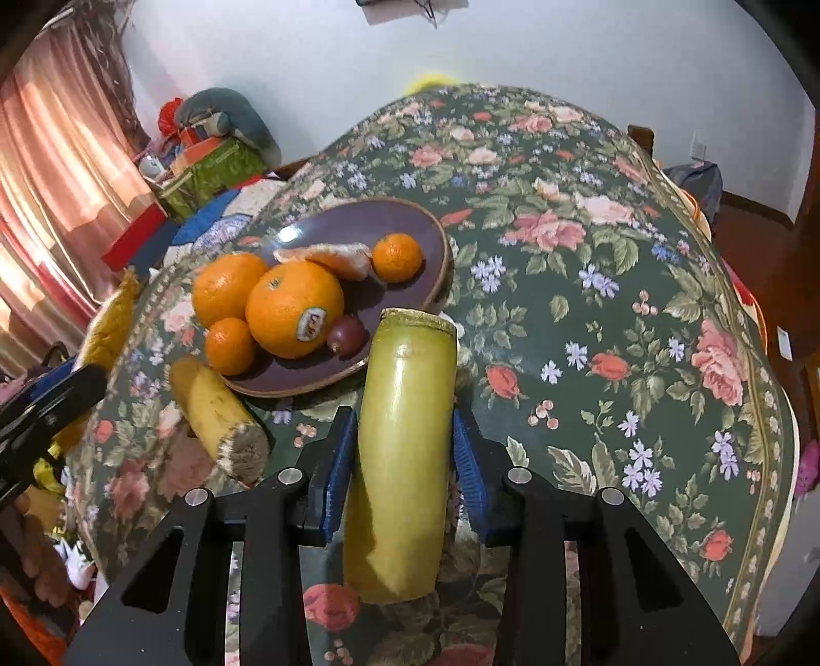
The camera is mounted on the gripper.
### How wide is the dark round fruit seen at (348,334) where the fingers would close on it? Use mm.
22 millimetres

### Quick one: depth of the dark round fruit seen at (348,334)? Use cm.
16.9 centimetres

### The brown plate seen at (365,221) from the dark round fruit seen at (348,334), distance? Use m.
0.131 metres

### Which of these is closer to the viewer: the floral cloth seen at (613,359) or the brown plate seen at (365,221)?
the floral cloth

